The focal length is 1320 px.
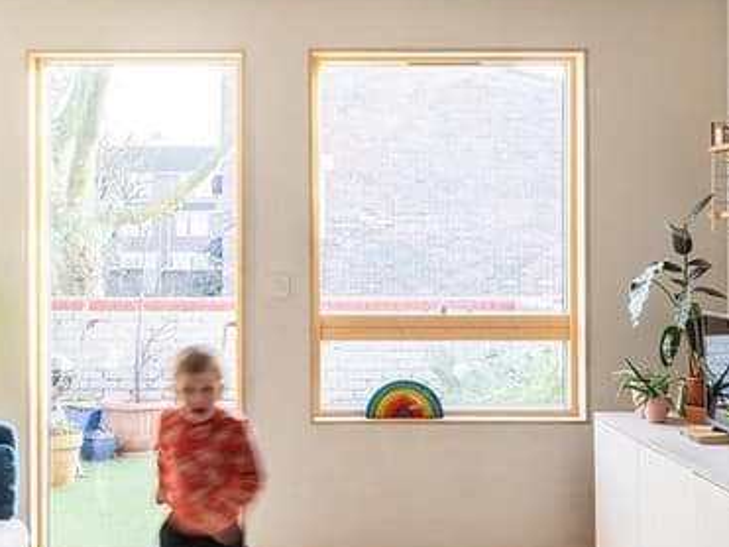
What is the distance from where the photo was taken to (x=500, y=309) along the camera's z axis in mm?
5963

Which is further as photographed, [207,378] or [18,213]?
[18,213]

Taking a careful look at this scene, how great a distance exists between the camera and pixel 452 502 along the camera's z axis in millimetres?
5773

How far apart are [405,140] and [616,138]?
91 centimetres

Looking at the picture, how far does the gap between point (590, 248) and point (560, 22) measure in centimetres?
99

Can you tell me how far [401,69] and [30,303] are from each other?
76.4 inches

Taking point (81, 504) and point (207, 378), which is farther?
point (81, 504)

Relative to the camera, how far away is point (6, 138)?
5.67 m

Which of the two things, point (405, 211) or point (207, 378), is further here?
point (405, 211)

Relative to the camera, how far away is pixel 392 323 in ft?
19.4

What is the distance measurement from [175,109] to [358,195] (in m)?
0.90

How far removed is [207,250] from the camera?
5.90 meters

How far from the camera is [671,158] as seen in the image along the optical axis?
5.89 metres

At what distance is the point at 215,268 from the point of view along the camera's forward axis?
5.90 m

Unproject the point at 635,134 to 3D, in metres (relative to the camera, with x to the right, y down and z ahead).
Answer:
(1.18, -0.60, 5.88)

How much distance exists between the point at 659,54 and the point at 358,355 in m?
1.85

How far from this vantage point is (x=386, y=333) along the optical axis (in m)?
5.92

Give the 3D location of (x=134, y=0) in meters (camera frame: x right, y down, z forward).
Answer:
(-1.00, -1.18, 5.74)

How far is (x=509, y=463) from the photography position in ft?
19.0

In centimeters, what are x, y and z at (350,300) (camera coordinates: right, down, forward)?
(-7, 12, 591)

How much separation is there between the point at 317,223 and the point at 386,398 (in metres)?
0.83
